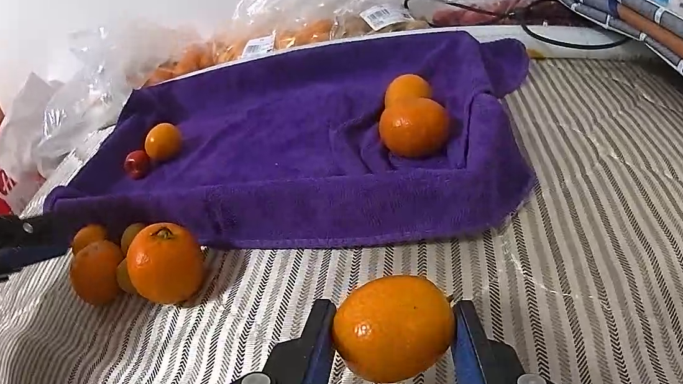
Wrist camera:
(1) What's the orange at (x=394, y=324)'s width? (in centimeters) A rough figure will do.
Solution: 3
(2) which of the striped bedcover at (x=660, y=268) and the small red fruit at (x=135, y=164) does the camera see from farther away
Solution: small red fruit
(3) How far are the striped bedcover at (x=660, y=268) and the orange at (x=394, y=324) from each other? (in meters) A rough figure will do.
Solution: 0.13
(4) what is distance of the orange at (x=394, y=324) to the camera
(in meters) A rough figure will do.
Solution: 0.10
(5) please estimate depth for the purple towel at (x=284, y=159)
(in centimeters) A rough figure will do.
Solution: 25
